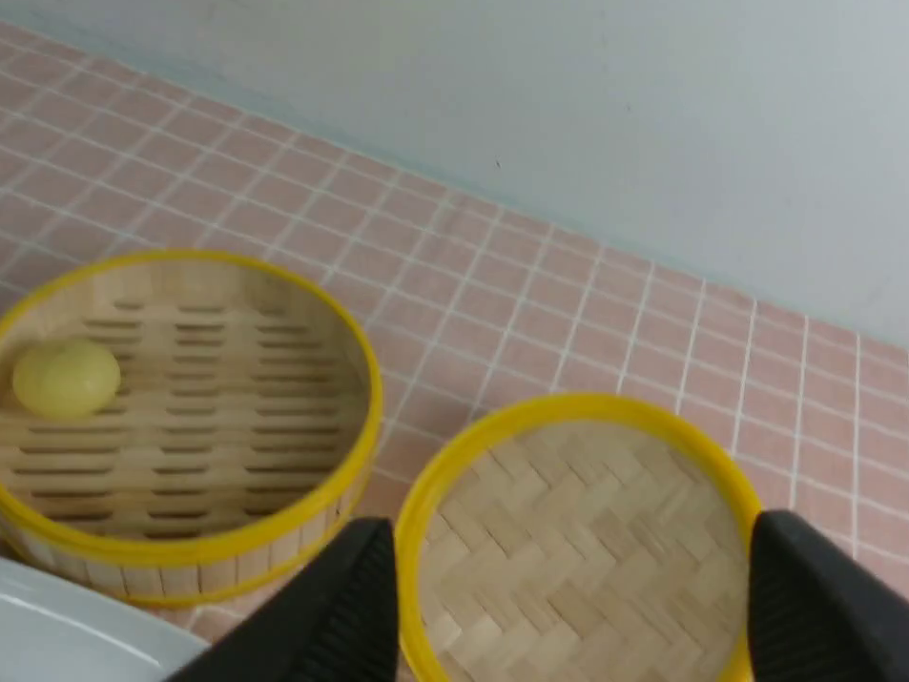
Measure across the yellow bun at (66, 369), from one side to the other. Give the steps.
Actual span ≈ 4.7 cm
Opposite edges: (66, 340), (66, 419)
Span in the image = 419 − 340 = 79 px
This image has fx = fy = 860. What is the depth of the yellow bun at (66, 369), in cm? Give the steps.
Distance from the camera = focal length × actual span / span in the image = 860 × 4.7 / 79 = 51.2 cm
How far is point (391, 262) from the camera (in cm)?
70.4
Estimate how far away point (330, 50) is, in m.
0.708
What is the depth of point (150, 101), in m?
0.768
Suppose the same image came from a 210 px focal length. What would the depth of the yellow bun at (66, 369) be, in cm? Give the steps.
Distance from the camera = focal length × actual span / span in the image = 210 × 4.7 / 79 = 12.5 cm
